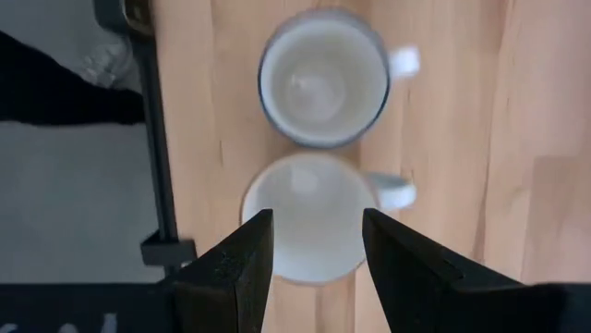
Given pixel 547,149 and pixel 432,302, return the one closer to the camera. pixel 432,302
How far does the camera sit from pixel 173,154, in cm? 30.3 centimetres
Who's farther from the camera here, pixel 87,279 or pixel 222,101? pixel 87,279
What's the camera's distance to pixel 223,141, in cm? 30.2 centimetres
